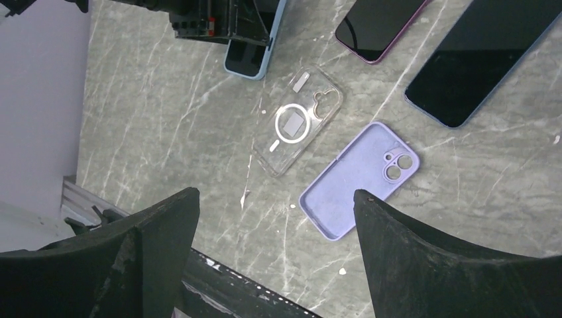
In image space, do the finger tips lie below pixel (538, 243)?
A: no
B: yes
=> A
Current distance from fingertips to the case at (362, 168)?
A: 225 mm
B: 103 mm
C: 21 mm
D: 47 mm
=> A
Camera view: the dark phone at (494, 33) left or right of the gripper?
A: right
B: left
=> A
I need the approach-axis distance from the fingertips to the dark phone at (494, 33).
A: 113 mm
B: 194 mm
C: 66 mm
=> B
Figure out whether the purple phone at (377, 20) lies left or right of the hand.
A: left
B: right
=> B
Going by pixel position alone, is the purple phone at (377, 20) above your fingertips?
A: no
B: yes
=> B
